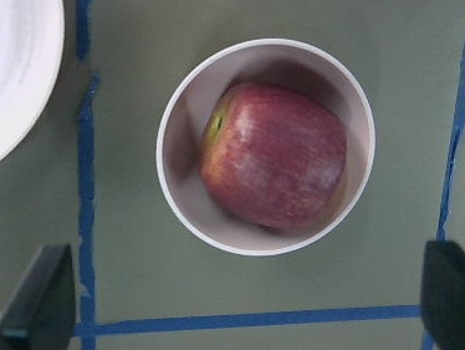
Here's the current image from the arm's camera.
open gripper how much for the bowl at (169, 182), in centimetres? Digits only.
12.0
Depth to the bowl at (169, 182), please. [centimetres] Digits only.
31.0
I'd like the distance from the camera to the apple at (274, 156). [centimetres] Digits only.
29.3
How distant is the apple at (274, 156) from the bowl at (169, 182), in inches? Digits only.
2.3
